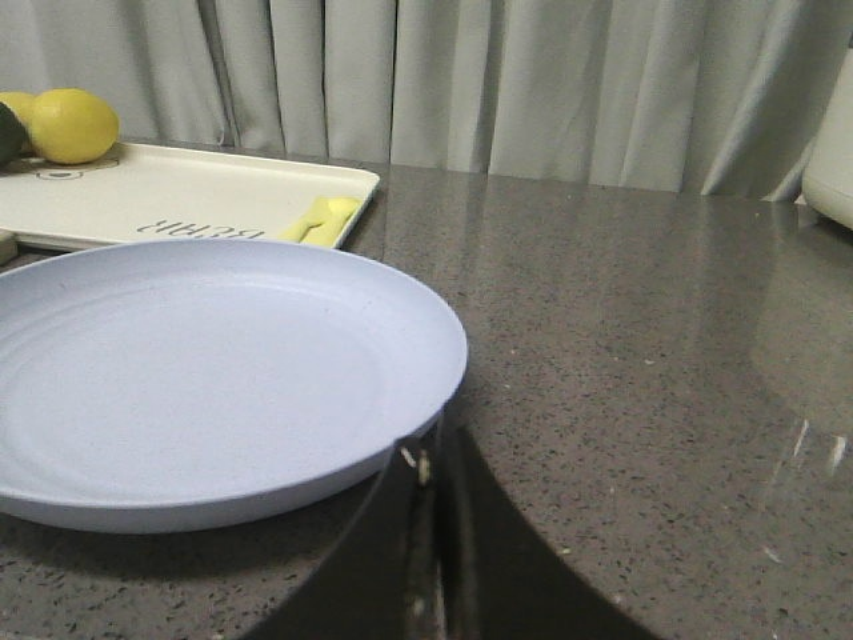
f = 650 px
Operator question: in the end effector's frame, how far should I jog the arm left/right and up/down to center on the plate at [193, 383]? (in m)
0.107 m to the left, then 0.066 m down
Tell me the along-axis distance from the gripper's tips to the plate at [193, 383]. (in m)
about 0.166 m
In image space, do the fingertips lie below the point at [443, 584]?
no
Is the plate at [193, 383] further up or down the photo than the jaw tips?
up
